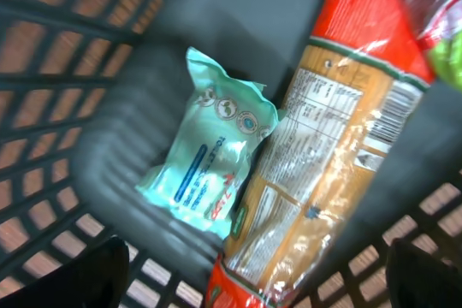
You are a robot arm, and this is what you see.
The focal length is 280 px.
Report the horizontal and vertical correction that brings the gripper in line with the barcode seen at (x=395, y=106).
3.5 inches right, 0.9 inches up

Would a 2 inches advance of the TCP along its approach vector fall short of the barcode seen at (x=395, y=106)?
yes

